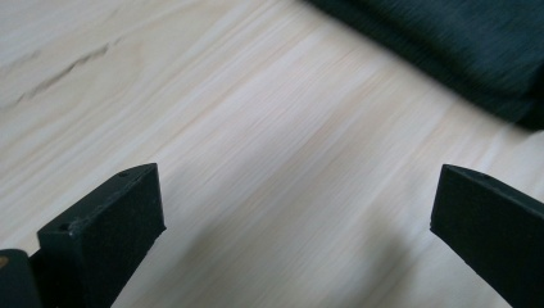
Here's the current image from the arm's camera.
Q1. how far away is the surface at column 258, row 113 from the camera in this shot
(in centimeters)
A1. 13.7 cm

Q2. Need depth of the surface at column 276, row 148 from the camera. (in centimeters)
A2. 12.9 cm

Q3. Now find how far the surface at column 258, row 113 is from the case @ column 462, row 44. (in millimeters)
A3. 109 mm

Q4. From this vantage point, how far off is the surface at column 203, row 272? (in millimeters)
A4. 106 mm

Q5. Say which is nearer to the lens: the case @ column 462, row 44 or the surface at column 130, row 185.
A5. the surface at column 130, row 185

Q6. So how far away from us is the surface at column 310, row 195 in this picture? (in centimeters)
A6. 11.9 cm

